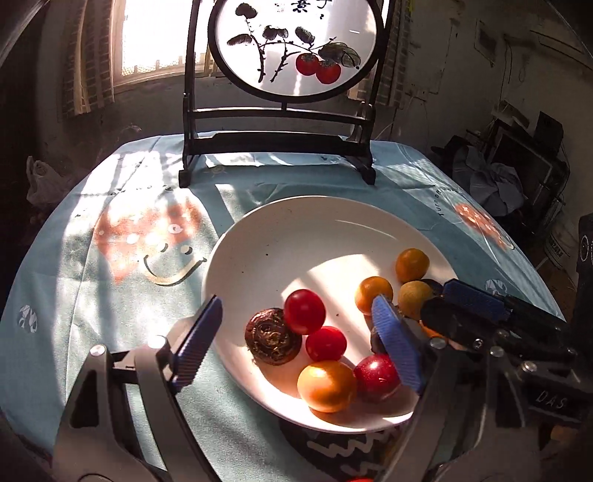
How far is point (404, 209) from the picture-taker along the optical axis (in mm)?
357

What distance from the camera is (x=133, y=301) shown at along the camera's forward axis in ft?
0.564

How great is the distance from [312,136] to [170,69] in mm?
812

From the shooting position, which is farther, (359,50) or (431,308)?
(359,50)

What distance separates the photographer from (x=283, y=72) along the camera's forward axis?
323 millimetres

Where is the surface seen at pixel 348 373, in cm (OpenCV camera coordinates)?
(3.3, 8.8, 12.3)

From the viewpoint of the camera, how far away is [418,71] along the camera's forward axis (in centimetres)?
84.6

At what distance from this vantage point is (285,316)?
0.149m

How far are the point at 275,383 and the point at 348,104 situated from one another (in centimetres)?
113.3

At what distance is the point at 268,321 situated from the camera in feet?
0.513

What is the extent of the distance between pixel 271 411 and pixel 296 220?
20.8 cm

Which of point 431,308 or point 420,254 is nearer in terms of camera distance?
point 431,308

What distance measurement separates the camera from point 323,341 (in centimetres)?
15.0

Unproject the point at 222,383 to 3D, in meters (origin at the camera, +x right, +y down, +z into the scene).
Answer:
(-0.056, 0.113, 0.139)

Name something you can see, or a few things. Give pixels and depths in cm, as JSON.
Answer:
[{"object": "round painted screen", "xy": [293, 48], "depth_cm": 29.3}, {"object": "white plate", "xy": [259, 237], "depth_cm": 24.4}, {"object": "red tomato", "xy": [305, 310], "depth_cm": 14.0}, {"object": "blue tablecloth", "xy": [111, 297], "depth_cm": 16.6}, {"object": "dark wrinkled fruit", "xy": [272, 339], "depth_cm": 14.9}]

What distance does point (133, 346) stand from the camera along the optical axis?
0.140m

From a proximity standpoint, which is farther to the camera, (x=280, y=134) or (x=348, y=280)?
(x=280, y=134)

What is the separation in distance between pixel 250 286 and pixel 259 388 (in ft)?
0.335
